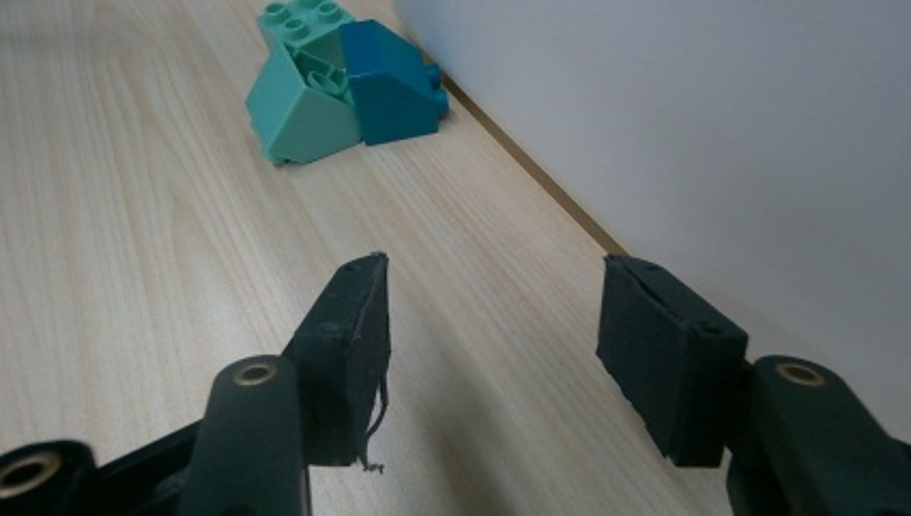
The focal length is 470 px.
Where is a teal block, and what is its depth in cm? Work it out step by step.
Pixel: (299, 99)
Edge pixels: (284, 47), (315, 159)
Size in pixels = √((315 - 284)² + (159 - 47)²) = 116 px
Real size ≈ 4.0 cm
Depth = focal length · real size / size in pixels = 470 · 4.0 / 116 = 16.2 cm
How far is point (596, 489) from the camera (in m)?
0.117
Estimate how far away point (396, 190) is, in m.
0.169
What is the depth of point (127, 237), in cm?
16.3
